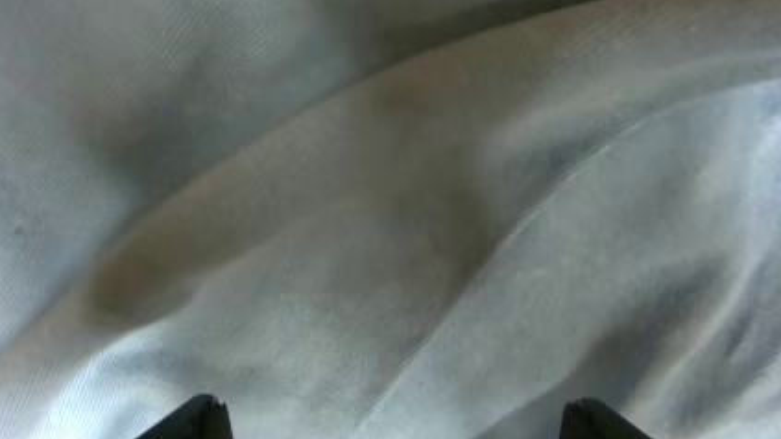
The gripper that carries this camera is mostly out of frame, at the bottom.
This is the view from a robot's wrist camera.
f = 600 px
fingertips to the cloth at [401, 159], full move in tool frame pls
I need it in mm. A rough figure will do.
1 millimeter to the right, 35 millimeters up and 30 millimeters forward
